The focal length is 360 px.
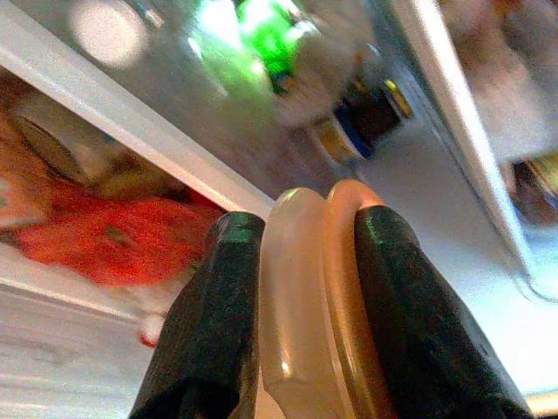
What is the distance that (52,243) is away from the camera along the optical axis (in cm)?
28.5

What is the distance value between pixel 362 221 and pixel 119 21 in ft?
0.448

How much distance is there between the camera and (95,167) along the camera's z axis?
0.273 meters

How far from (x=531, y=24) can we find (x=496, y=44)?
1.6 centimetres

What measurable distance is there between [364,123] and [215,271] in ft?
1.408

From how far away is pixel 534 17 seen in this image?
0.559 feet

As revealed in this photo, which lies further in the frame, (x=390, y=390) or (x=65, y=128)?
(x=65, y=128)

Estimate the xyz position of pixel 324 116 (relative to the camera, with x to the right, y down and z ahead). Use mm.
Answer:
(54, -114, 438)

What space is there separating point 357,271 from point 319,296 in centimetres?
1.1

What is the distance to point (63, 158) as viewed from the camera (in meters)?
0.265

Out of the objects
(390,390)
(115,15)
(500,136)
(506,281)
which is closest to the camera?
(390,390)

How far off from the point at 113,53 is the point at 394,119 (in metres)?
0.369

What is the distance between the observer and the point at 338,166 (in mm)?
490

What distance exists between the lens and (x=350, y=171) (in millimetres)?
511

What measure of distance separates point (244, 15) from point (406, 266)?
374 mm

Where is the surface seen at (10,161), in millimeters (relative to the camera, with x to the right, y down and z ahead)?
(-194, -34, 253)

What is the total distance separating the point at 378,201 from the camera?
10.5cm

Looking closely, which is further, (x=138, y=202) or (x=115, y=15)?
(x=138, y=202)

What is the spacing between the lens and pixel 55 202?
287 mm

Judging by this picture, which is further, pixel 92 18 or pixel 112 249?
pixel 112 249

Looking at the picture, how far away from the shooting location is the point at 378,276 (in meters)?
0.068

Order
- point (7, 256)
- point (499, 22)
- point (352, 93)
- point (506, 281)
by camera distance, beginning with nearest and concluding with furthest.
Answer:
point (499, 22) → point (7, 256) → point (506, 281) → point (352, 93)

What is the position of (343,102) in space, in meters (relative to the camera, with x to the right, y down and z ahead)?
(0.081, -0.138, 0.457)
